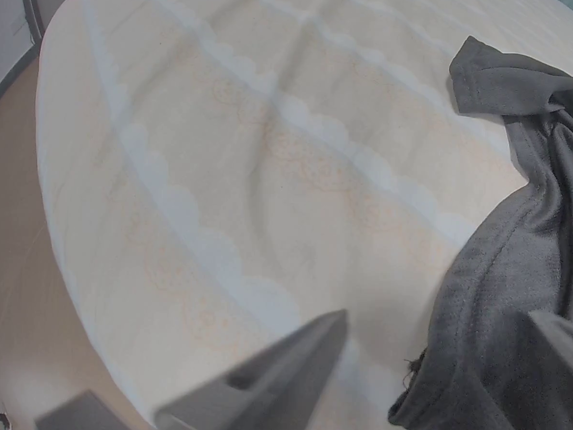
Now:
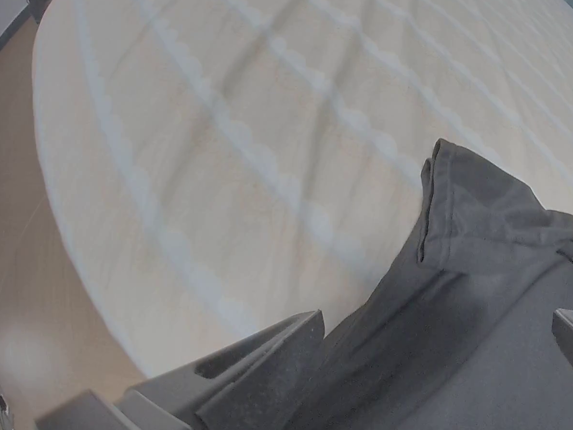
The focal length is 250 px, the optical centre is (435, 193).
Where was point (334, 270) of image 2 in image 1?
[304, 156]
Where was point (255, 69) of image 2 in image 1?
[244, 11]
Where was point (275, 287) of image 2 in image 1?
[226, 173]
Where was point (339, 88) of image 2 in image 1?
[325, 19]
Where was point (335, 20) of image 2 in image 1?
out of view
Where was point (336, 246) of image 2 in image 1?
[310, 132]
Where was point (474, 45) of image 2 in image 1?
[460, 4]
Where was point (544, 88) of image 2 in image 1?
[539, 41]
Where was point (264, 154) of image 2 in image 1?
[243, 61]
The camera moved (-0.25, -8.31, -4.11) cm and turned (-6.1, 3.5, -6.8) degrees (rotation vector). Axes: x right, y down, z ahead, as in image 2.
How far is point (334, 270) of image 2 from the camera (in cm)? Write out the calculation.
Match in image 1: (304, 156)
Lens distortion: too large to triangulate
Estimated depth ~ 14.3 cm
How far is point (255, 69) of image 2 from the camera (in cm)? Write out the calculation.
Match in image 1: (244, 11)
Lens distortion: too large to triangulate
Estimated depth ~ 15.8 cm
